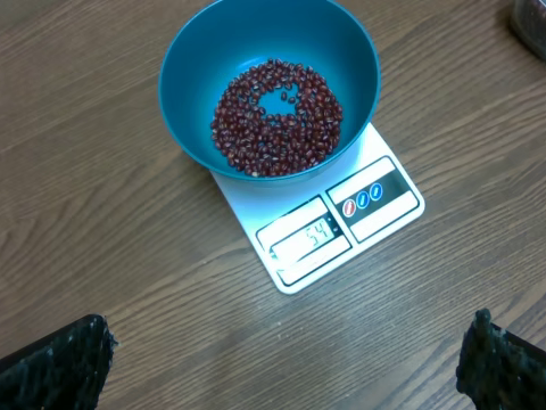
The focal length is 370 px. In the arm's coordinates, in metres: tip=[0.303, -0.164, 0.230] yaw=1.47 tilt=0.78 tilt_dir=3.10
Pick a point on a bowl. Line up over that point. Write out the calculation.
Bowl: at (188, 70)
Spot straight below the gripper: (303, 331)
Offset right in the picture ≈ -0.094 m
Offset up in the picture ≈ 0.205 m
Picture right, in the arm's axes = (cos(yaw), sin(yaw)) = (cos(1.47), sin(1.47)) = (0.101, 0.995)
Picture up, in the arm's axes = (-sin(yaw), cos(yaw)) = (-0.995, 0.101)
Move = offset right * picture right + offset up * picture up = -0.094 * (0.101, 0.995) + 0.205 * (-0.995, 0.101) = (-0.213, -0.073) m
Target = tip + move = (0.303, -0.164) + (-0.213, -0.073) = (0.090, -0.237) m
Length of the move = sqrt((-0.213)^2 + (-0.073)^2) = 0.225 m
Lined up before the move (within 0.02 m)? 0.225 >= 0.02, so no
